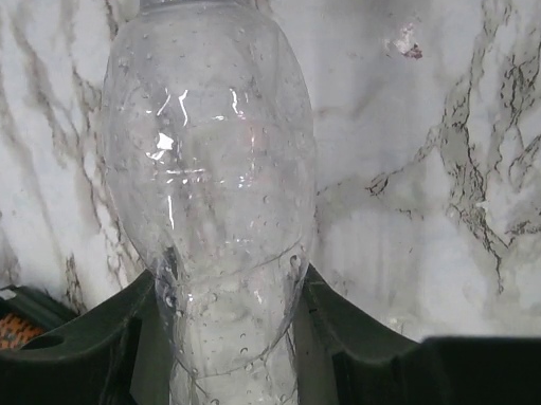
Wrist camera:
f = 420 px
Operator: Estimate the distance between the camera and the point at (65, 347).
Robot: approx. 6.9 centimetres
Operator: How much distance separates the camera from the point at (475, 92)?
Robot: approx. 20.0 centimetres
Operator: distance from camera to the point at (436, 95)?
Robot: approx. 20.8 centimetres
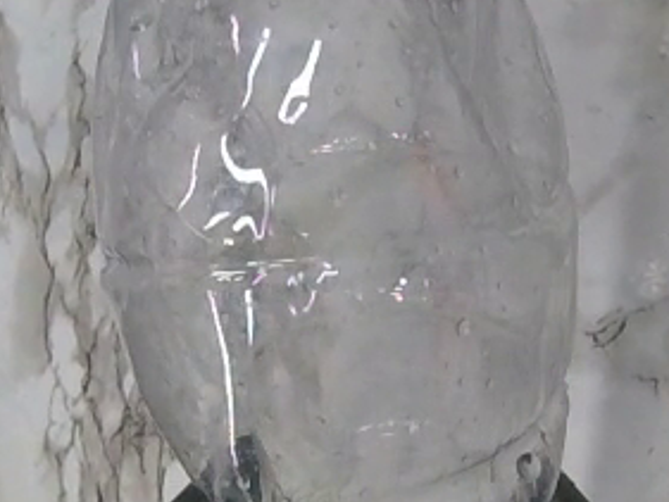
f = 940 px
Operator: Estimate the distance between the camera and the point at (163, 472).
Robot: approx. 34.4 centimetres
Operator: How much distance separates the camera from the point at (427, 253)?
Robot: approx. 8.5 centimetres
Operator: distance from camera to the point at (3, 467)?
Robot: approx. 38.0 centimetres
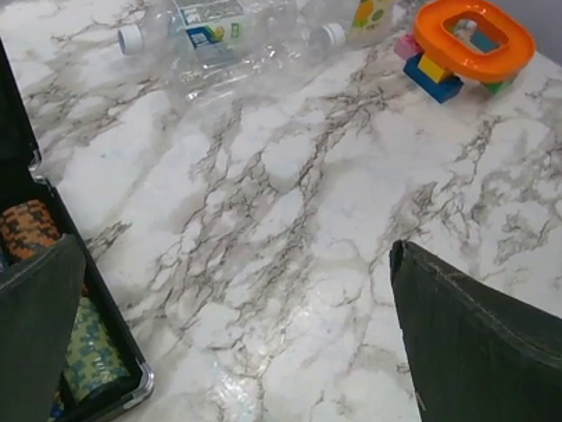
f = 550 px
Operator: Estimate the distance between the camera and the point at (475, 214).
Robot: approx. 55.0 centimetres
Operator: How much distance separates the camera from the point at (484, 186)?
Robot: approx. 57.4 centimetres
Operator: distance from camera to the point at (132, 354)?
Robot: approx. 38.6 centimetres
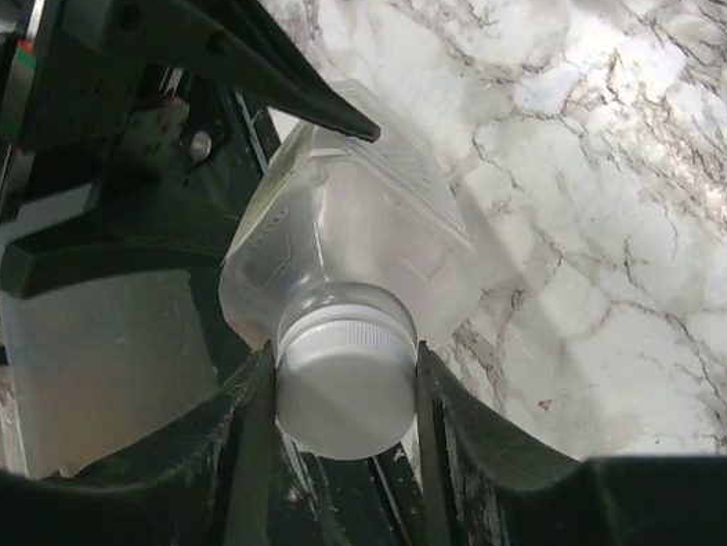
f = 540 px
Operator: Estimate the distance between the camera and the point at (335, 232).
Robot: approx. 17.1 centimetres
Operator: How much distance separates the camera from the point at (552, 315)?
Robot: approx. 33.6 centimetres
Operator: distance from camera to the point at (395, 387)?
Robot: approx. 14.1 centimetres
